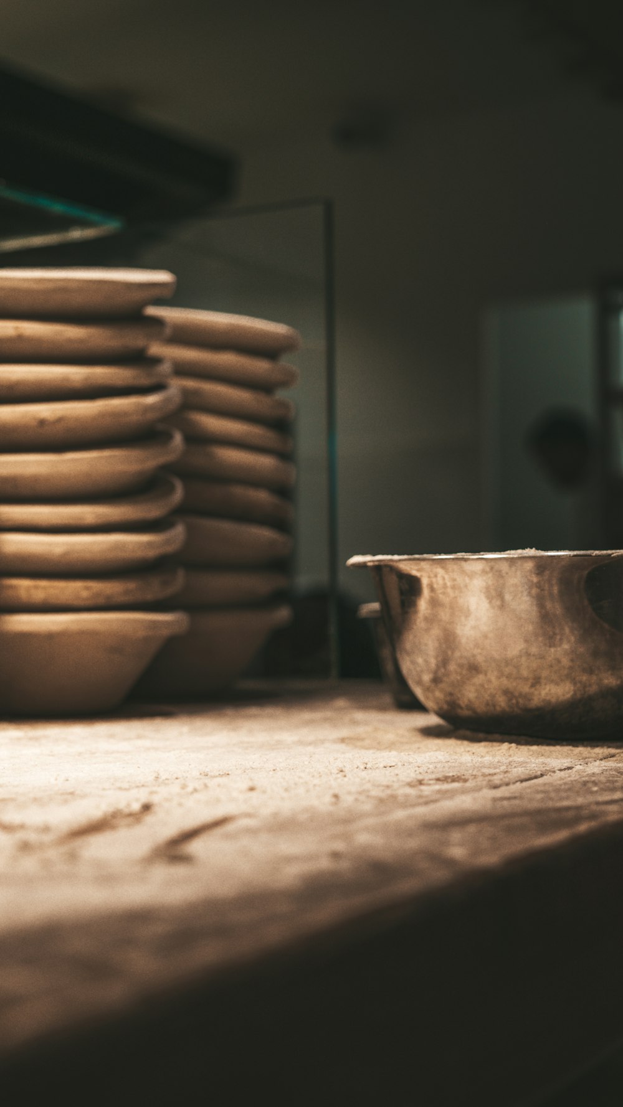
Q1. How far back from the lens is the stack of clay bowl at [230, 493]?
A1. It's roughly 127.9 centimeters from the lens.

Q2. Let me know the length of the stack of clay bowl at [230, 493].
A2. Roughly 27.0 centimeters at its longest.

